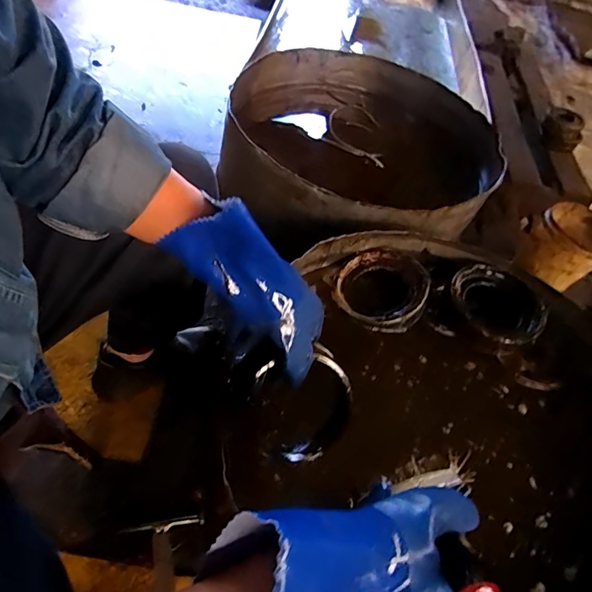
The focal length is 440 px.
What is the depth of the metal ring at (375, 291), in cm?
64.6
